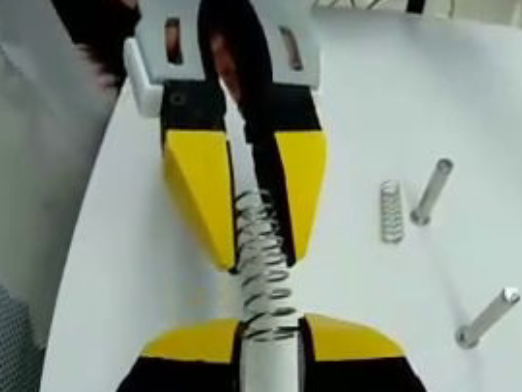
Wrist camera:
Jaw opening for the spring at (269, 321)?
roughly 15 millimeters
Please identify which of the spring at (269, 321) and the metal pin at (466, 336) is nearest the camera.
the spring
